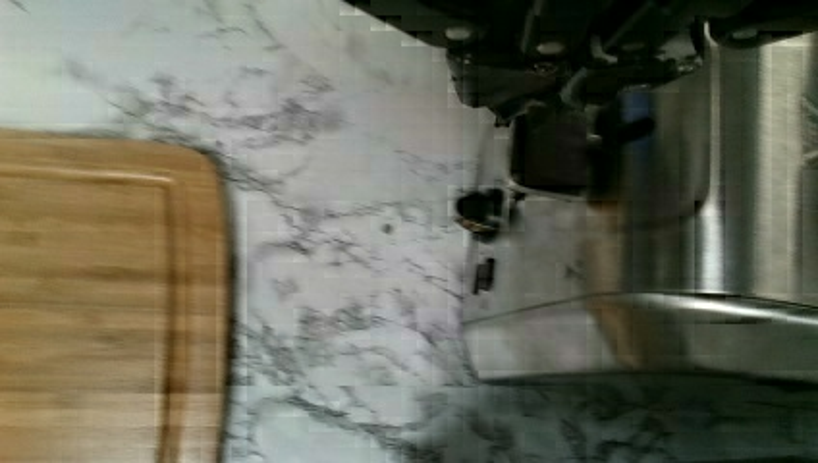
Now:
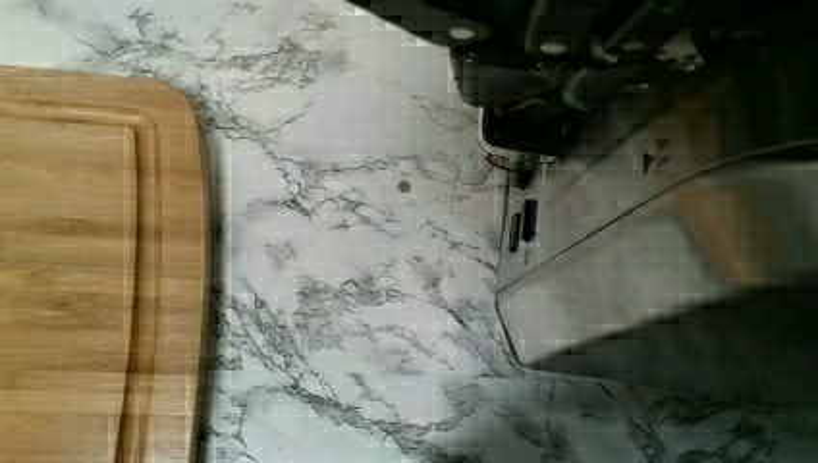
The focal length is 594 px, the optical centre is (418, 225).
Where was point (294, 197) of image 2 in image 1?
[295, 239]
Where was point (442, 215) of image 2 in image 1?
[418, 253]
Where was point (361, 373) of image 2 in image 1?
[350, 385]
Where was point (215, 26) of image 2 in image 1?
[227, 88]
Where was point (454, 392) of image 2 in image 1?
[423, 399]
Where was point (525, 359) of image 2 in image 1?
[481, 377]
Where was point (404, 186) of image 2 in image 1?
[387, 228]
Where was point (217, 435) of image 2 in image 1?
[232, 438]
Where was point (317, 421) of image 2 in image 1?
[314, 425]
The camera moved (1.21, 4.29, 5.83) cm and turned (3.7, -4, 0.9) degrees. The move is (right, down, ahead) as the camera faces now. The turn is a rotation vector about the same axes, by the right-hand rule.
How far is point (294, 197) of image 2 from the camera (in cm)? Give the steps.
Same point in image 1: (295, 239)
Lens distortion: small
With the camera's turn undone = (295, 239) rotated by (-3.7, 4, -0.9) degrees = (338, 279)
Shift in y = 279 - 197 = 82 px
Pixels from centre = 279 - 225 = 54 px
Depth = (focal length × move down - pixels from centre × move ahead) / shift = (594 × 4.29 - 54 × 5.83) / 82 = (2548.26 - 314.82) / 82 = 2233.44 / 82 = 27.2 cm
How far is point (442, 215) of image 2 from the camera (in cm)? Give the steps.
Same point in image 1: (418, 253)
Lens distortion: small
With the camera's turn undone = (418, 253) rotated by (-3.7, 4, -0.9) degrees = (460, 291)
Shift in y = 291 - 215 = 76 px
Pixels from centre = 291 - 225 = 66 px
Depth = (focal length × move down - pixels from centre × move ahead) / shift = (594 × 4.29 - 66 × 5.83) / 76 = (2548.26 - 384.78) / 76 = 2163.48 / 76 = 28.5 cm
